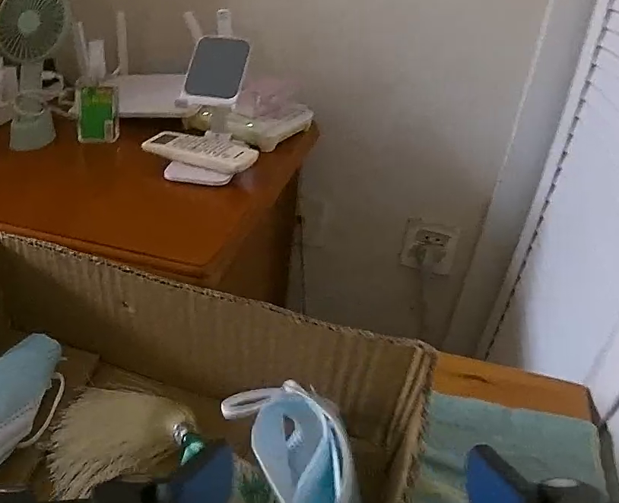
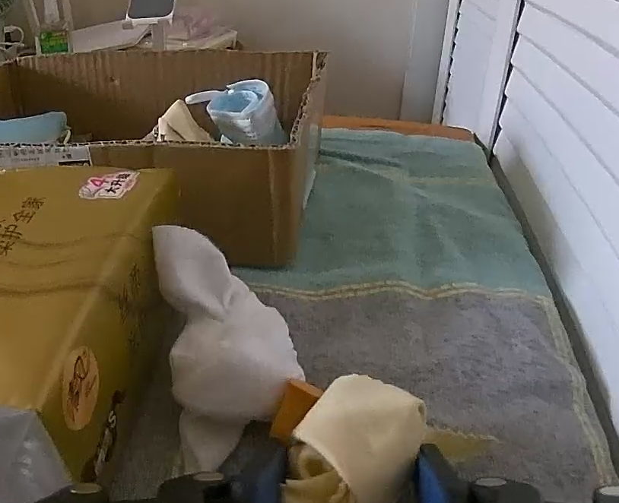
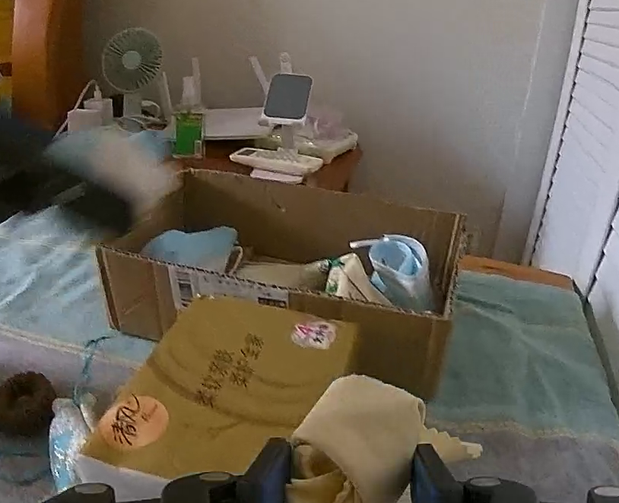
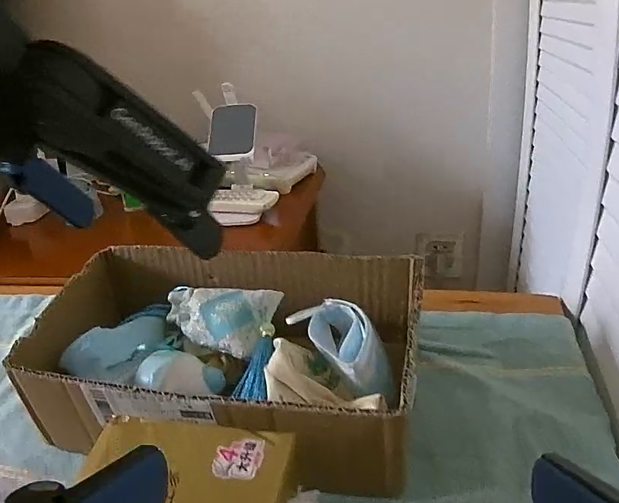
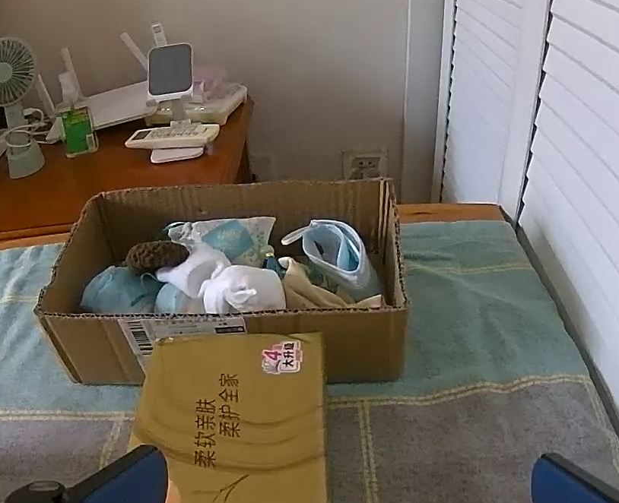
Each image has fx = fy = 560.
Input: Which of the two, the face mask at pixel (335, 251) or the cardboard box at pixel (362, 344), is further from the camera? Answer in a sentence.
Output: The more distant is the face mask.
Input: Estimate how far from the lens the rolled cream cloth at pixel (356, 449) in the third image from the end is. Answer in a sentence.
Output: The depth is 12.9 centimetres.
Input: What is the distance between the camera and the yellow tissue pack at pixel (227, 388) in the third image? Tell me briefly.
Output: 24.1 centimetres.
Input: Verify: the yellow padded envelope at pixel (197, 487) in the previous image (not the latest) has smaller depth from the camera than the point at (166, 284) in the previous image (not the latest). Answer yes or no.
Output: Yes
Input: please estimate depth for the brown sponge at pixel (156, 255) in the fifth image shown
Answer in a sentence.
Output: It's roughly 36.7 centimetres from the lens.
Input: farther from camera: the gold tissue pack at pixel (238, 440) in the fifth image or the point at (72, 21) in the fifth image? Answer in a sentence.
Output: The point at (72, 21) in the fifth image is farther.
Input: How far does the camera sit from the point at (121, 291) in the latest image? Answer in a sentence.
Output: The point at (121, 291) in the latest image sits about 35.6 centimetres away.
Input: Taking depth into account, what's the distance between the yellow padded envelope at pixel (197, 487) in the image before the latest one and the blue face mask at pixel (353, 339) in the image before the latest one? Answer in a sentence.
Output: I get 12.3 centimetres.
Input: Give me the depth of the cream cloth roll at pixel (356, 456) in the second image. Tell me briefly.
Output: Depth: 12.8 centimetres.
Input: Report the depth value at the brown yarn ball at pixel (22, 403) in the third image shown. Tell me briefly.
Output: Maybe 29.3 centimetres.
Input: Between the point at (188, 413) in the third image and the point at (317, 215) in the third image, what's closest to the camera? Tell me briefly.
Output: the point at (188, 413) in the third image
